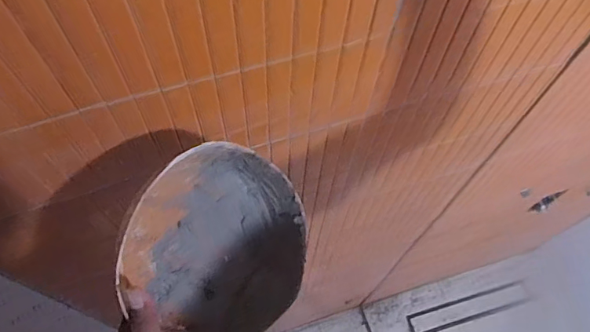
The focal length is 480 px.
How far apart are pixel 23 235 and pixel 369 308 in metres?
2.101

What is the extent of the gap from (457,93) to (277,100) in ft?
0.946

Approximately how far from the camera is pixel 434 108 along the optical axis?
682 millimetres

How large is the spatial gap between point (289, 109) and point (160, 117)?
143mm

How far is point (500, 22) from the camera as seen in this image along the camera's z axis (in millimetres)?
533

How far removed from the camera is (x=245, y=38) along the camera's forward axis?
410mm

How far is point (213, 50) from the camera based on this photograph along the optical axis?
413 millimetres

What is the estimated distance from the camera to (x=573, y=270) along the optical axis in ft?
7.440

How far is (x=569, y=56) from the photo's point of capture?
66.2 centimetres

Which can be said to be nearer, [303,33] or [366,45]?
[303,33]

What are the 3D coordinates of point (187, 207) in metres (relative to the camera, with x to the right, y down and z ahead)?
(-0.102, 0.039, 0.450)

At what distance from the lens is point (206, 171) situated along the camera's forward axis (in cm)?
45.9

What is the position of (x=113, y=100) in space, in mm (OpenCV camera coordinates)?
(-159, -57, 416)

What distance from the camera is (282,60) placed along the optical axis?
0.451 metres

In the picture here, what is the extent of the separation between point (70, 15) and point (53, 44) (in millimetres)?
32

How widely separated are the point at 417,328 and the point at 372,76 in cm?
235.5

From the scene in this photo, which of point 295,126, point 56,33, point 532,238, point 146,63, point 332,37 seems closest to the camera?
point 56,33

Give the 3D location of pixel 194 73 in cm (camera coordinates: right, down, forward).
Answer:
(-9.0, -8.2, 42.9)

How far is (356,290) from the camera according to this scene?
7.038 feet

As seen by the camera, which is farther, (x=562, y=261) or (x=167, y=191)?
(x=562, y=261)

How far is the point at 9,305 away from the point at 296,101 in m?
0.520

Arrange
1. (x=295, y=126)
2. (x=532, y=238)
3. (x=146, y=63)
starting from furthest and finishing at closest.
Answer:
1. (x=532, y=238)
2. (x=295, y=126)
3. (x=146, y=63)

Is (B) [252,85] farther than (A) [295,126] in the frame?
No
